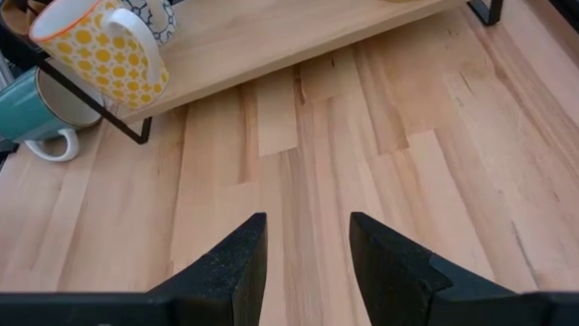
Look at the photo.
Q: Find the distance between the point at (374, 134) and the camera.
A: roughly 29 centimeters
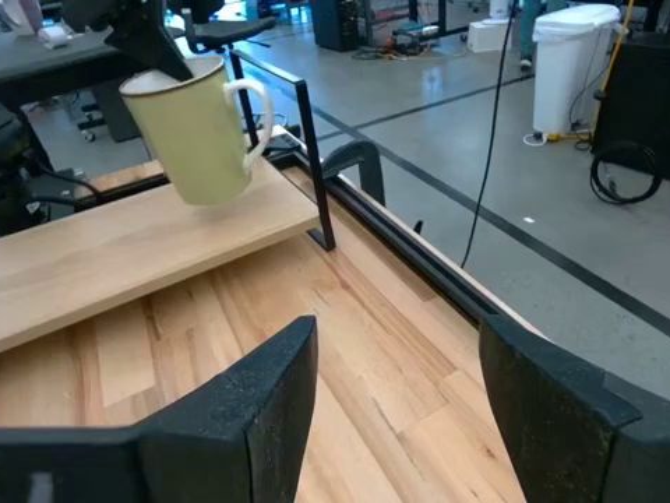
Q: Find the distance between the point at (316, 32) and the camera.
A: roughly 482 centimeters
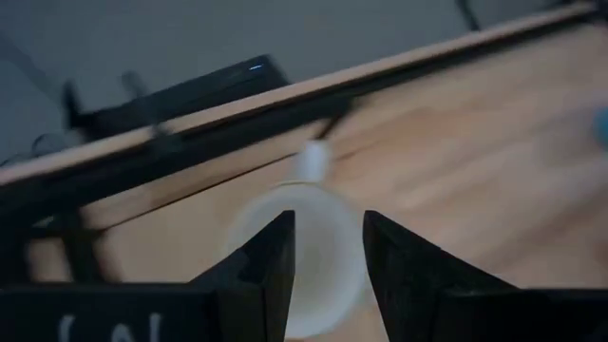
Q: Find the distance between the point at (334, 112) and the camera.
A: roughly 38 centimeters
